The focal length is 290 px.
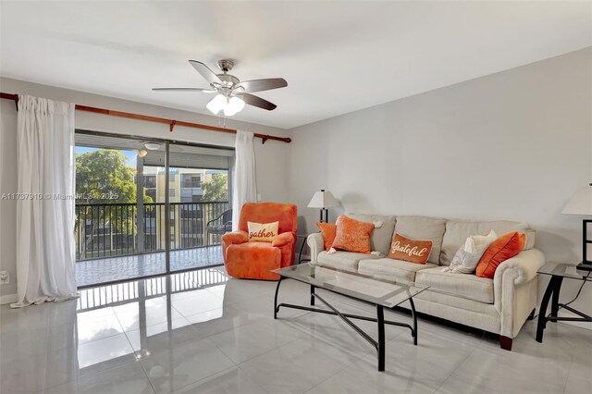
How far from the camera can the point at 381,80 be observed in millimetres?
3211

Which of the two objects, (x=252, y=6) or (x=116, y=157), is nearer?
(x=252, y=6)

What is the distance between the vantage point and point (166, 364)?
2008 mm

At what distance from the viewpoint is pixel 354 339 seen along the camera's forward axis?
2354 mm

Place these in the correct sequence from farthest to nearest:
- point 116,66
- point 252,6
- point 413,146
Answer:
point 413,146
point 116,66
point 252,6

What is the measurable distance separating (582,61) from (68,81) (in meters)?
5.08

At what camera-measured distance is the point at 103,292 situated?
11.6 feet

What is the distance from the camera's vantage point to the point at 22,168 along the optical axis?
3111 millimetres

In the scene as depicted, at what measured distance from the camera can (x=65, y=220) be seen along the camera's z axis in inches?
132

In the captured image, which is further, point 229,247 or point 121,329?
point 229,247

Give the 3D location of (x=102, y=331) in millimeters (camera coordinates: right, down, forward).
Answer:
(-1677, 1164, 2512)

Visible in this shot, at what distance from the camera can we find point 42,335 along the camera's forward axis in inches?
96.3

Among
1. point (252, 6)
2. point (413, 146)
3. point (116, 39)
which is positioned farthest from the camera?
point (413, 146)

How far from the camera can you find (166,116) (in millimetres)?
4203

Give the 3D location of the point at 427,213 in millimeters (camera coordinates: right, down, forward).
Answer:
(1612, 198, 3551)

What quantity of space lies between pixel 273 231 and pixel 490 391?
125 inches

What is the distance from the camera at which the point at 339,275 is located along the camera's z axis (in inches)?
108

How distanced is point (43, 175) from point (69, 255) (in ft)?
3.12

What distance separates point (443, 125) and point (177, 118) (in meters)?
3.62

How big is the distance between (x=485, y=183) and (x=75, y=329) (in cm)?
420

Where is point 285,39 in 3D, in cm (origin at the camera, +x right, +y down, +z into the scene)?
(-9, -128, 236)

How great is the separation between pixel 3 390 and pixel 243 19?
2820 millimetres

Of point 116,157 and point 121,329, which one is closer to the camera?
point 121,329
